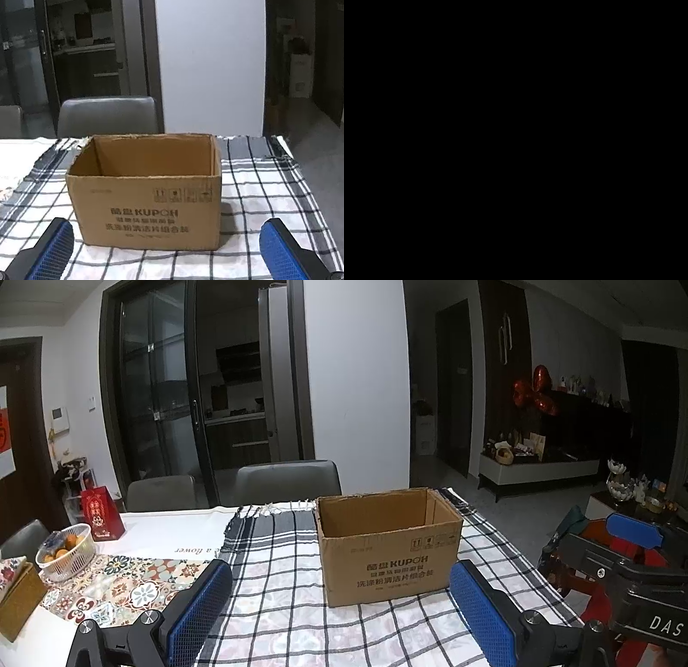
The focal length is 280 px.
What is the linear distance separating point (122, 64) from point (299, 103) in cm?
244.3

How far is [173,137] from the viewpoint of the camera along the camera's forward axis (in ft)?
1.686

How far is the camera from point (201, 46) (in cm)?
146.6

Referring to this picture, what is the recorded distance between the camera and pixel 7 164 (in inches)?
30.30

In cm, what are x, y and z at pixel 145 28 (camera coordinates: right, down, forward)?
(-14.4, -61.0, 145.6)

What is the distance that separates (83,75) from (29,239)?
3.435 m

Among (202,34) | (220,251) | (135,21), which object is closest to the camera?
(220,251)

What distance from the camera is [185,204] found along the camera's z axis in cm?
39.9

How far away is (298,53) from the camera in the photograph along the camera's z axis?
10.609 feet

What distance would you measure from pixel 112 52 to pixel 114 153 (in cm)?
319.7

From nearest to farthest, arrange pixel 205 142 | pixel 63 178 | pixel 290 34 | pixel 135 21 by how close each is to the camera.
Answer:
pixel 205 142, pixel 63 178, pixel 135 21, pixel 290 34

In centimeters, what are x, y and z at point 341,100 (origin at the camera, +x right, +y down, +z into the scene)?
(178.2, -41.7, 254.8)

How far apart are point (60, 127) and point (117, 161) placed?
50.7 centimetres

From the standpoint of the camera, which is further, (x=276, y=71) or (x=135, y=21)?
(x=276, y=71)

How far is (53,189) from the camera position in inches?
25.00

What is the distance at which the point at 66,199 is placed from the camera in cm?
59.9

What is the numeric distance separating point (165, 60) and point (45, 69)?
82.2 centimetres

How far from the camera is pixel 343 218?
4.625ft

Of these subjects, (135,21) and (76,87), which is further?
(76,87)

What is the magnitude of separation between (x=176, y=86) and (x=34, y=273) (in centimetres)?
153.9

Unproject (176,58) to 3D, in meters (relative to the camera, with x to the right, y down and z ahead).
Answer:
(0.025, -0.451, 1.512)

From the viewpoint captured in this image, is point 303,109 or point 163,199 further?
point 303,109

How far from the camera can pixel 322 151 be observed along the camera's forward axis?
2166 mm
